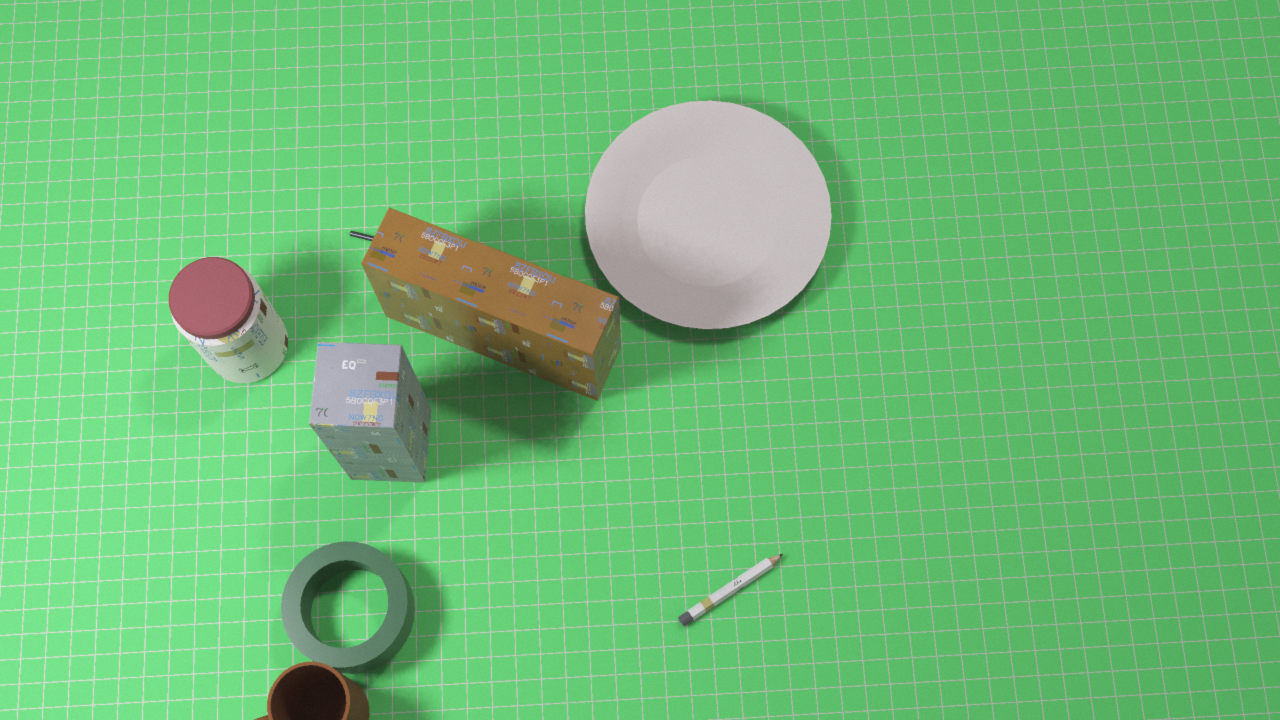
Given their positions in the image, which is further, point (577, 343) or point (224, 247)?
point (224, 247)

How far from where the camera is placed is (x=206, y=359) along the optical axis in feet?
4.729

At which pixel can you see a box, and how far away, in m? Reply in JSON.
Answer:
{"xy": [371, 411], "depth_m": 1.287}

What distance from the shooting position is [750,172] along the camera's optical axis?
1557 mm

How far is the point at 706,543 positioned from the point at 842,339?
234mm

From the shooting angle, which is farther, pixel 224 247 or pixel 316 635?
pixel 224 247

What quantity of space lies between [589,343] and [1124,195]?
0.566 metres

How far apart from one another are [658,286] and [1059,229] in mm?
391

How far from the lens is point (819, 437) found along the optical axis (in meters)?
1.482

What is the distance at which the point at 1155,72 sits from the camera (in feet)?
5.228

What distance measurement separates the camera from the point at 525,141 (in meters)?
1.572

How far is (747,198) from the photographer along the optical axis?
1549 mm

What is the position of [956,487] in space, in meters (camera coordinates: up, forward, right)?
(-0.116, 1.468, 0.289)

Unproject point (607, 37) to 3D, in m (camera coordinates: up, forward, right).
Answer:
(0.322, 1.606, -0.032)

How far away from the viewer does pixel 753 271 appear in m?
1.527

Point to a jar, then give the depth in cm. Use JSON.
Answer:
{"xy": [228, 319], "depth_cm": 136.9}

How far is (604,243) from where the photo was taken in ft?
4.985

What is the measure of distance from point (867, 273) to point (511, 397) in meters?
0.358

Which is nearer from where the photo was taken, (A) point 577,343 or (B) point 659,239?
(A) point 577,343
